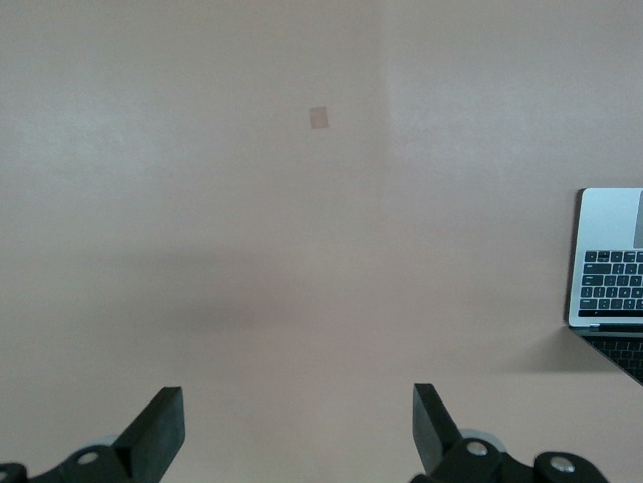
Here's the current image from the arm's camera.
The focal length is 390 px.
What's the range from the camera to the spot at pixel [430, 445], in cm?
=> Around 12.4 cm.
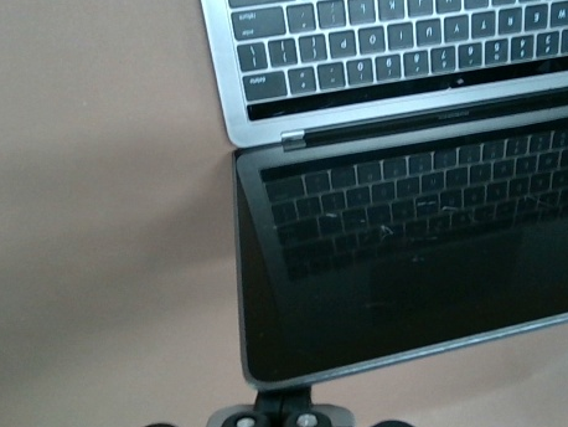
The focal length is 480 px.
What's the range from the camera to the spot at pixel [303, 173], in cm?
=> Around 26.9 cm.
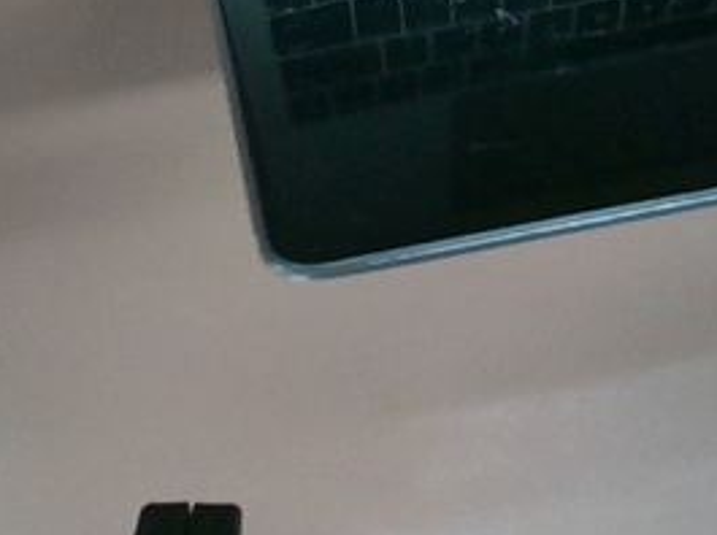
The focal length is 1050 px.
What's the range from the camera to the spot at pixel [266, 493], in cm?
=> Around 50.2 cm.
